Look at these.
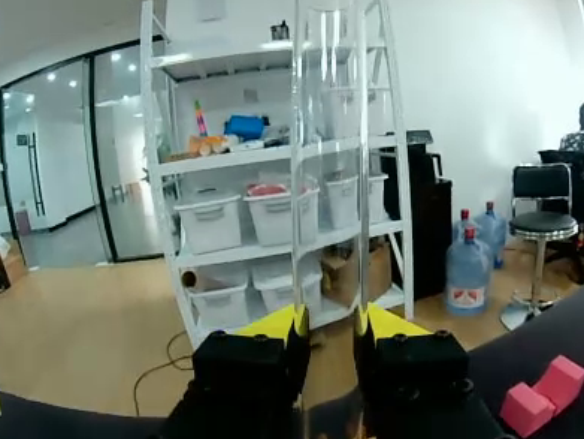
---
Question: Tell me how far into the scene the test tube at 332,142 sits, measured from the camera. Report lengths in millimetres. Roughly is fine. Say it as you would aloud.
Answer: Ninety-four millimetres

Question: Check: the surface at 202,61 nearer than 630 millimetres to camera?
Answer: No

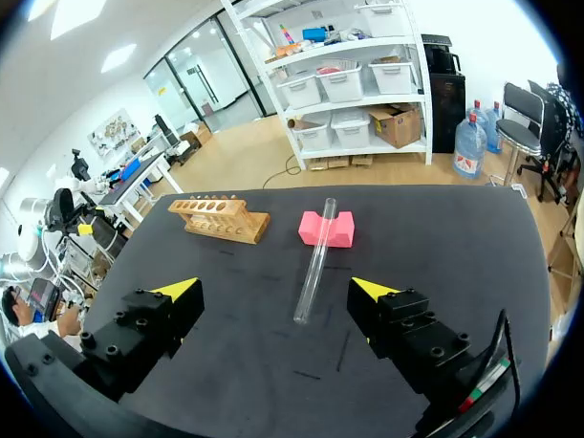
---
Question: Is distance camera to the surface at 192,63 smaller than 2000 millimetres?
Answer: No

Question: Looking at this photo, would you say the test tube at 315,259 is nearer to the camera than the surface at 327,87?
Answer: Yes

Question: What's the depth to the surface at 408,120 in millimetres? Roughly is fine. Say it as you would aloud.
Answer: One thousand one hundred seventy-four millimetres

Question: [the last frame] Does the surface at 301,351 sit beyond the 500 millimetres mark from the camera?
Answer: No

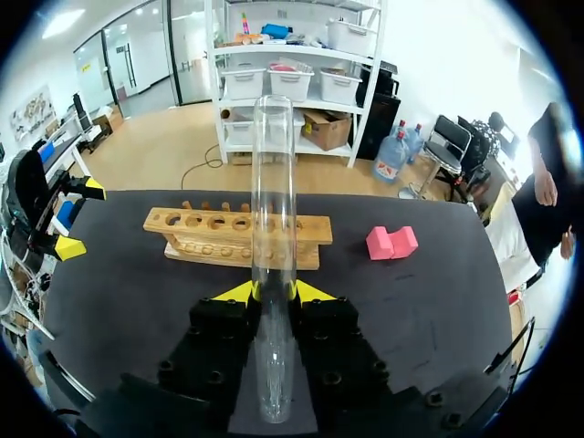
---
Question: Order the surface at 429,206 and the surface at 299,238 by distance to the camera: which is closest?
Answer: The surface at 299,238

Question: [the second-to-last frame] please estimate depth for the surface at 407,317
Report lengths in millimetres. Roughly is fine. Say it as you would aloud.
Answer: Sixty-five millimetres

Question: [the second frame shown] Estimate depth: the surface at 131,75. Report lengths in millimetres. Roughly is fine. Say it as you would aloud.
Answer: Two thousand six hundred forty-one millimetres

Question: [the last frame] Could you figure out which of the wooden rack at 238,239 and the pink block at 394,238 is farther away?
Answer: The pink block

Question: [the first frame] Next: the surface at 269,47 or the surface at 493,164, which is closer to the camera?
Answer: The surface at 269,47

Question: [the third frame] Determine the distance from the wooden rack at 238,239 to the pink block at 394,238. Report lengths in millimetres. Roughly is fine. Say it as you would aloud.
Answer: Two hundred fifty-four millimetres

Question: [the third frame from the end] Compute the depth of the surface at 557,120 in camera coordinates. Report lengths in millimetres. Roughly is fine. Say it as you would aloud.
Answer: One thousand nine hundred millimetres

